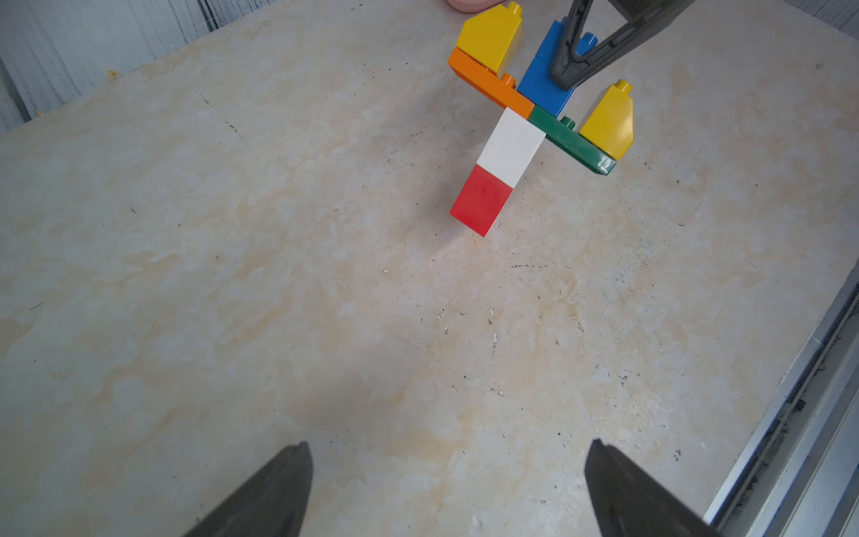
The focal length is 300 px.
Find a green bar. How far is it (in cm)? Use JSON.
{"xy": [565, 138], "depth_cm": 19.3}
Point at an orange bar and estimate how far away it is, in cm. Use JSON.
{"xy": [499, 90], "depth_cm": 19.1}
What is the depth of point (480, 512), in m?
0.214
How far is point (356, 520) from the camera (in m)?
0.211
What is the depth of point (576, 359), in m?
0.252
